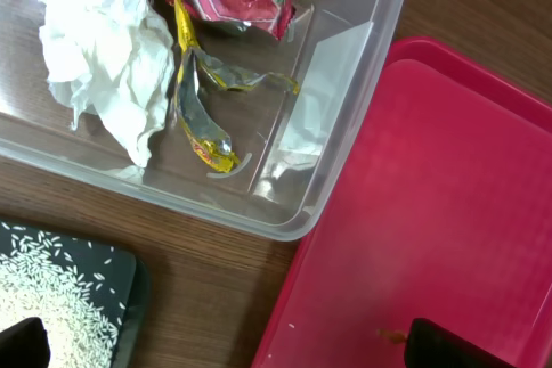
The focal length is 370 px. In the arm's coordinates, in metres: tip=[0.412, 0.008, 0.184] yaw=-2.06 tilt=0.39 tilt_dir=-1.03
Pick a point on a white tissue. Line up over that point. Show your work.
White tissue: pixel (106, 39)
Spot straight below the gripper: (175, 218)
Offset right in the picture ≈ -0.045 m
Offset up in the picture ≈ 0.118 m
Picture right, in the arm's axes = (cos(yaw), sin(yaw)) = (cos(-2.06), sin(-2.06)) = (-0.470, -0.883)
Picture up, in the arm's axes = (-sin(yaw), cos(yaw)) = (0.883, -0.470)
Move = offset right · picture right + offset up · picture up = -0.045 · (-0.470, -0.883) + 0.118 · (0.883, -0.470) = (0.125, -0.016) m
New position = tip + move = (0.412, 0.008) + (0.125, -0.016) = (0.537, -0.008) m
Distance to move = √(0.125² + (-0.016)²) = 0.126 m
Lined up to begin with (within 0.02 m)? 0.126 ≥ 0.02, so no
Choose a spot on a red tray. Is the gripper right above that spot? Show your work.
Red tray: pixel (451, 239)
Spot straight below the gripper: (175, 218)
Offset right in the picture ≈ 0.250 m
Offset up in the picture ≈ -0.024 m
Picture right, in the arm's axes = (cos(yaw), sin(yaw)) = (cos(-2.06), sin(-2.06)) = (-0.470, -0.883)
Picture up, in the arm's axes = (-sin(yaw), cos(yaw)) = (0.883, -0.470)
Move = offset right · picture right + offset up · picture up = 0.250 · (-0.470, -0.883) + (-0.024) · (0.883, -0.470) = (-0.139, -0.209) m
New position = tip + move = (0.412, 0.008) + (-0.139, -0.209) = (0.273, -0.201) m
Distance to move = √((-0.139)² + (-0.209)²) = 0.251 m
Lined up (within 0.02 m)? 0.251 ≥ 0.02, so no
